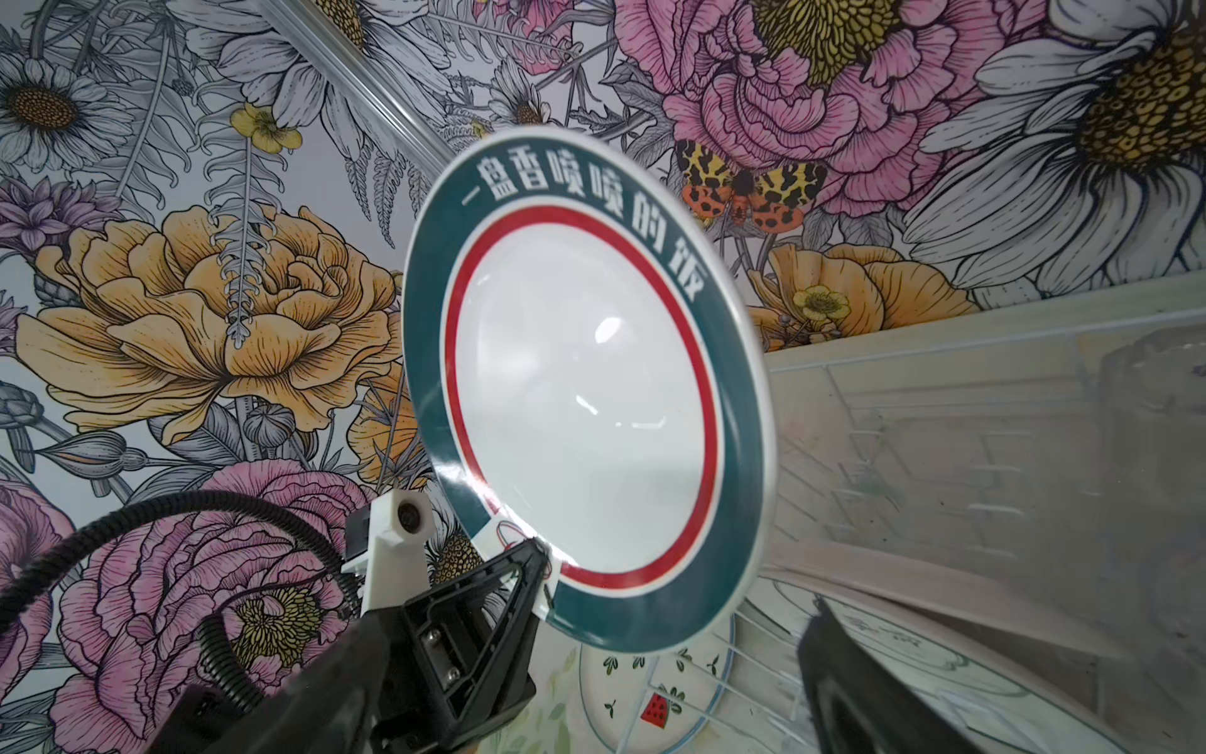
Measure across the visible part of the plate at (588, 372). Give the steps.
Real size ~ 17.4 cm
Edges: (488, 140), (691, 639)
Size in the image = sqrt((691 - 488)**2 + (639 - 140)**2) = 539 px
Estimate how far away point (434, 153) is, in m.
0.64
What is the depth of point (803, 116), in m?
0.38
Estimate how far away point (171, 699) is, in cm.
46.5
